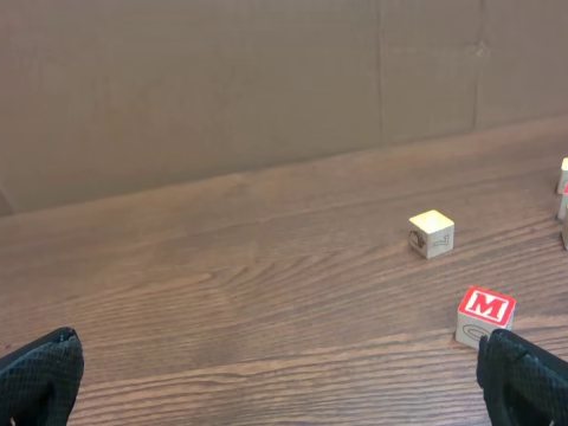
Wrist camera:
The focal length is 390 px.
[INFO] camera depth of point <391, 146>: 61 cm
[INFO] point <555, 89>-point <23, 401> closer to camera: point <23, 401>
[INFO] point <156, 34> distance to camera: 54 cm
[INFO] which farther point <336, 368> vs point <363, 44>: point <363, 44>
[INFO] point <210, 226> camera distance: 49 cm
